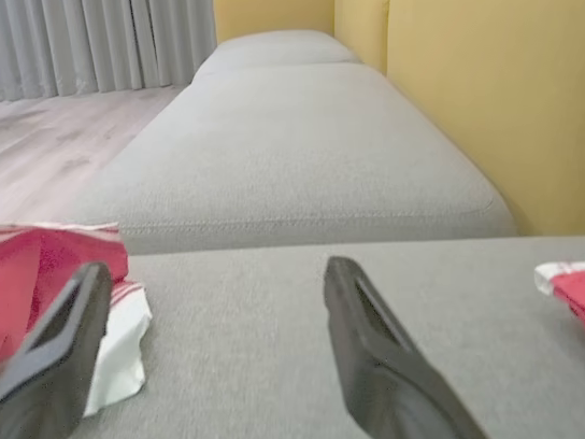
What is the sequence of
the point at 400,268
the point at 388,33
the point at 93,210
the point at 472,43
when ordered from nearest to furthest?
the point at 400,268 < the point at 93,210 < the point at 472,43 < the point at 388,33

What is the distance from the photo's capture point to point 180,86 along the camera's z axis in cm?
353.3

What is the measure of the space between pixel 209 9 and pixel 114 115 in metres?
1.101

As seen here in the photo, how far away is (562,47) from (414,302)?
0.406 meters

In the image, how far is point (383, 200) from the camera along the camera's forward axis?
0.606m

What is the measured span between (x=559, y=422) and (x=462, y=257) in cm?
17.7

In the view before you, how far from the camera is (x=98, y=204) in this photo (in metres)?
0.629

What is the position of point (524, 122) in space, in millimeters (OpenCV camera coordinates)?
(279, -118, 696)

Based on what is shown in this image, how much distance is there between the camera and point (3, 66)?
3488 millimetres

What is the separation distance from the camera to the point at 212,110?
97.2 centimetres

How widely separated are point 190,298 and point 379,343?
0.283 meters

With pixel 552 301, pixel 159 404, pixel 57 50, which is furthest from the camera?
pixel 57 50

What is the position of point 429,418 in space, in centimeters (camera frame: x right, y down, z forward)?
(1.8, 2.7, 7.3)

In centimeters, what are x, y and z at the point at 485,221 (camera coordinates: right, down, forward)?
(20.6, 0.2, 61.0)

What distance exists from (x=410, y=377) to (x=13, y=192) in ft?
6.266

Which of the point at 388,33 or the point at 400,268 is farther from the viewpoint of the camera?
the point at 388,33

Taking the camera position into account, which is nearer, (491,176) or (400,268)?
(400,268)

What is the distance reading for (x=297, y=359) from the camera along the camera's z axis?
29.0 centimetres

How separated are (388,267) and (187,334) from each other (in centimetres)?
16.3

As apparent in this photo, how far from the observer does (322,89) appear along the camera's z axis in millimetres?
1121

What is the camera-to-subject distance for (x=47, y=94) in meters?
3.579

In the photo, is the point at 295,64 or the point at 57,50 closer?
the point at 295,64

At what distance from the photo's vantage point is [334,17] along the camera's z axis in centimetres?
253.2
